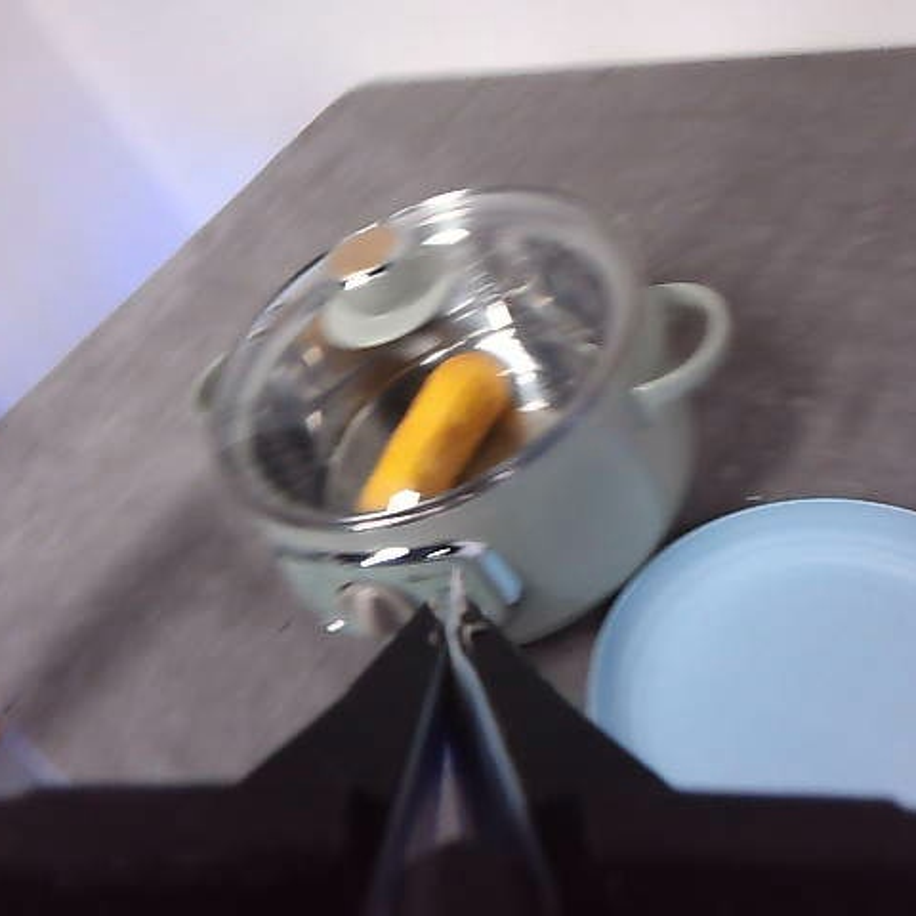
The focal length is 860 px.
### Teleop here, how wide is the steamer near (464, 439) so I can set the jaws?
225mm.

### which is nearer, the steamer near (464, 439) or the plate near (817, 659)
The plate.

